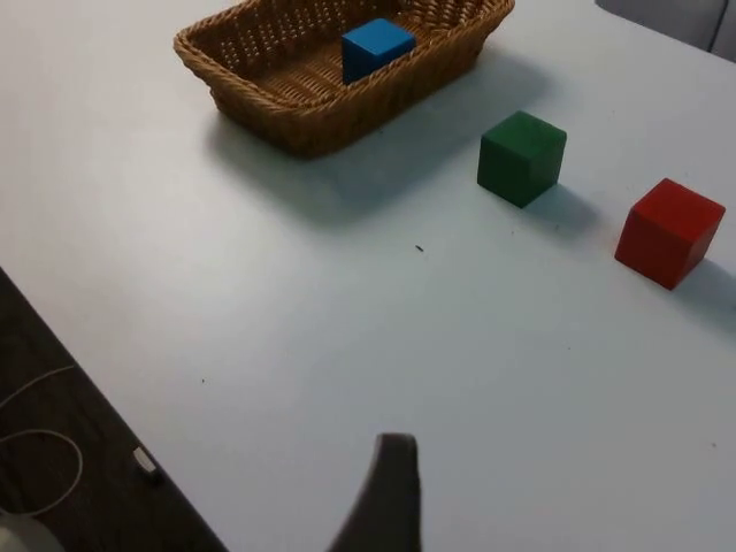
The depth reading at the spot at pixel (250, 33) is 69.4 centimeters.
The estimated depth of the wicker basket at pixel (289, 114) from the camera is 55.9 centimeters.
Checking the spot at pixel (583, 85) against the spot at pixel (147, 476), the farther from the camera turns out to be the spot at pixel (147, 476).
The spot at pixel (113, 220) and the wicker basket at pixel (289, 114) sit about 17.1 centimeters from each other.
